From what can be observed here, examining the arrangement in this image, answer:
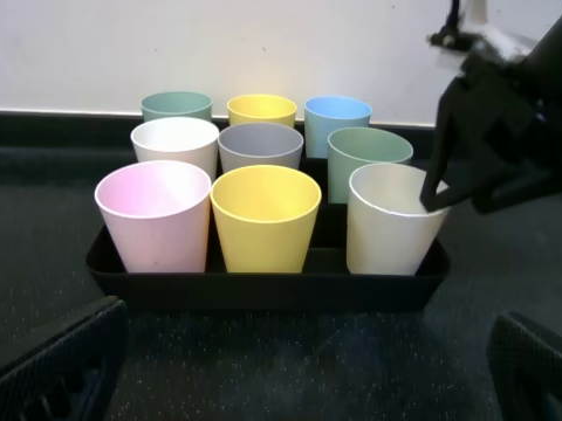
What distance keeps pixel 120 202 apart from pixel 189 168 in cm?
5.3

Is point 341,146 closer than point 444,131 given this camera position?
No

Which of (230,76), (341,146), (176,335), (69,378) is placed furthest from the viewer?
(230,76)

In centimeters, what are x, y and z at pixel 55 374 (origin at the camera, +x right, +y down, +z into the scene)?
(-4.5, 3.3, 7.7)

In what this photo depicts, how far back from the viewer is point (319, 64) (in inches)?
17.38

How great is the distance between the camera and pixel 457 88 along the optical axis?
0.21 metres

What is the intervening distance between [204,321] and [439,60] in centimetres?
39.6

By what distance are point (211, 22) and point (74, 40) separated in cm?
15.9

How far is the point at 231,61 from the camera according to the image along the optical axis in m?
0.44

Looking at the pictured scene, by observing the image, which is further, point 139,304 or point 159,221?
point 139,304

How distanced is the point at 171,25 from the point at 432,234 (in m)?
0.36

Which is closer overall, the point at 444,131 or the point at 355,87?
the point at 444,131

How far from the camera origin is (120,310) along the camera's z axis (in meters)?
0.10

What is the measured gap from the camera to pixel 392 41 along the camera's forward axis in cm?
43.4

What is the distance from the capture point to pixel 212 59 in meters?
0.44

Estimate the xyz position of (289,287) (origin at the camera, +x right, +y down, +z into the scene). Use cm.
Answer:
(0.6, 5.3, 26.4)

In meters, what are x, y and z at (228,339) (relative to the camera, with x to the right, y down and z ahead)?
(-0.036, 0.089, 0.262)

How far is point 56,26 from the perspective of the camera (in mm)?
426

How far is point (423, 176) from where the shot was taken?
0.954 feet

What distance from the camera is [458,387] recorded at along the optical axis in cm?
23.7

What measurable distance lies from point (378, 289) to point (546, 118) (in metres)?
0.15

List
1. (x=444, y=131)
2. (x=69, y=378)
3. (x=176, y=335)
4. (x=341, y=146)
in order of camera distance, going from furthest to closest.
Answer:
(x=341, y=146) → (x=176, y=335) → (x=444, y=131) → (x=69, y=378)

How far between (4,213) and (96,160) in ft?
0.42
